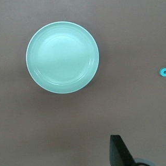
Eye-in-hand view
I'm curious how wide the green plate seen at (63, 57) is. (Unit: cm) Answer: ~19.8 cm.
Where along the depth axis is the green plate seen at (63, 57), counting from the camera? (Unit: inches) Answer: ~22.0 in.
